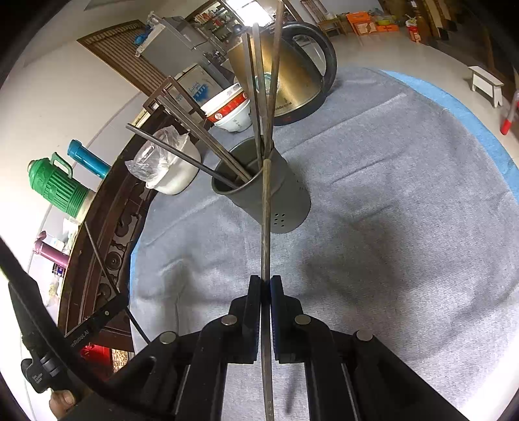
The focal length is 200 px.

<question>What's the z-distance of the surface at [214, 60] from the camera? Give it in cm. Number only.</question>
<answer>200.9</answer>
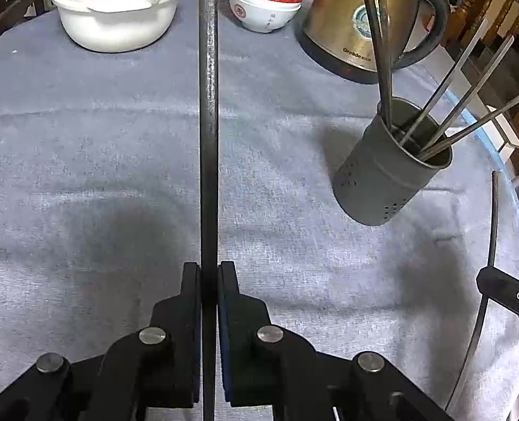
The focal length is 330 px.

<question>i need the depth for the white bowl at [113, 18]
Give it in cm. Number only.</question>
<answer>29.4</answer>
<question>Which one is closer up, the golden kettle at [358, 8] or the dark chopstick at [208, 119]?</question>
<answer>dark chopstick</answer>
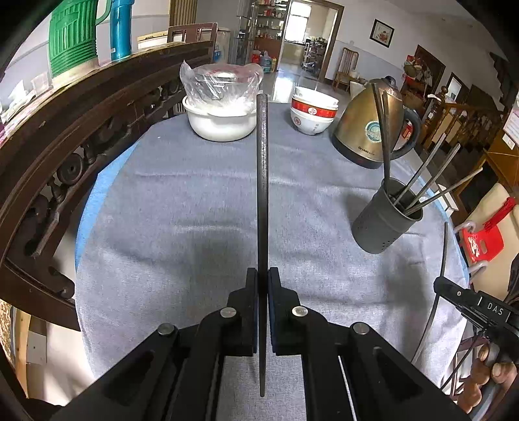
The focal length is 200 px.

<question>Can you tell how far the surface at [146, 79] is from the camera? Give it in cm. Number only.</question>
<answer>33.5</answer>
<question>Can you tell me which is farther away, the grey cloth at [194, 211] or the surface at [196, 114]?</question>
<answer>surface at [196, 114]</answer>
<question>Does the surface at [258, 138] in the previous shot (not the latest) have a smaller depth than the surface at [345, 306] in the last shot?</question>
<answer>No.</answer>
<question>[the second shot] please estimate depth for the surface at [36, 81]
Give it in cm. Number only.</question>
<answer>29.6</answer>
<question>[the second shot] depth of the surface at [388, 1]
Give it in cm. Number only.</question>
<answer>34.6</answer>
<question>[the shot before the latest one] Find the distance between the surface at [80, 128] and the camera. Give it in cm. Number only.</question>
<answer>28.1</answer>
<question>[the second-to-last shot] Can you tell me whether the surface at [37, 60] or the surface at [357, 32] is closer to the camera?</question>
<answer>surface at [37, 60]</answer>
